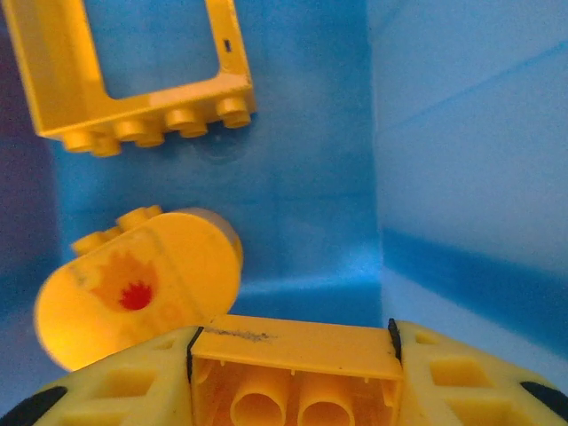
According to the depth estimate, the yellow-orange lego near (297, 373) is 3.0 inches from the camera.
